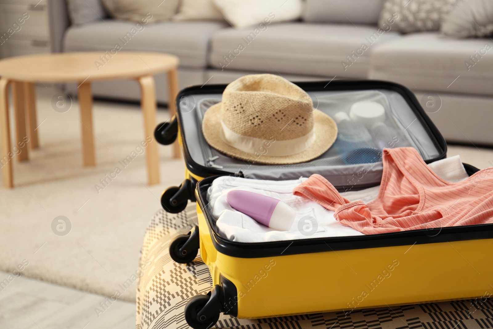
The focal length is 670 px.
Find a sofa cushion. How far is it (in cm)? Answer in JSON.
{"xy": [298, 49], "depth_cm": 250.4}
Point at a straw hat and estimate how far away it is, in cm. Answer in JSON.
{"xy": [268, 122], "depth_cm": 126.3}
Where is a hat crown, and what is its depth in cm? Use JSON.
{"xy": [266, 107], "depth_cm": 125.5}
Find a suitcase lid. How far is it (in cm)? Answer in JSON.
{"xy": [336, 157], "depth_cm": 129.3}
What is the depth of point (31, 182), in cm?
212.8
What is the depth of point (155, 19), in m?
2.988
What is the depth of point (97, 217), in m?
1.877
